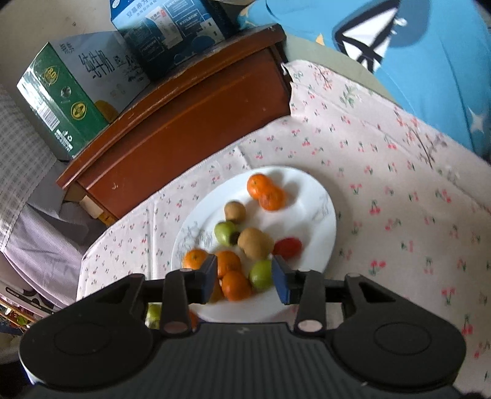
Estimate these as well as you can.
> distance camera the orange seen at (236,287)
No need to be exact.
199 mm
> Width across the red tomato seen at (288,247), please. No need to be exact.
20 mm
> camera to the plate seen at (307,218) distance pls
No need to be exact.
238 mm
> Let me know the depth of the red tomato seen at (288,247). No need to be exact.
212 mm
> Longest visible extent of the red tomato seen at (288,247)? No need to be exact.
30 mm
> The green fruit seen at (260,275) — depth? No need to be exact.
199 mm
